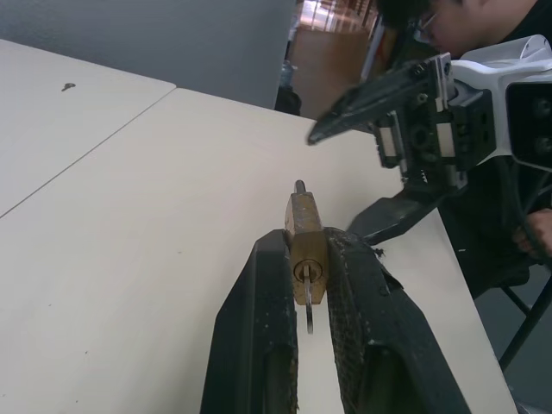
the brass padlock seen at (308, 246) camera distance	3.6 inches.
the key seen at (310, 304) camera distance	3.7 inches.
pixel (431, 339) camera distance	2.4 inches.
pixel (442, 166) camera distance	7.0 inches.
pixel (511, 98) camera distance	6.3 inches.
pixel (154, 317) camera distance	8.3 inches.
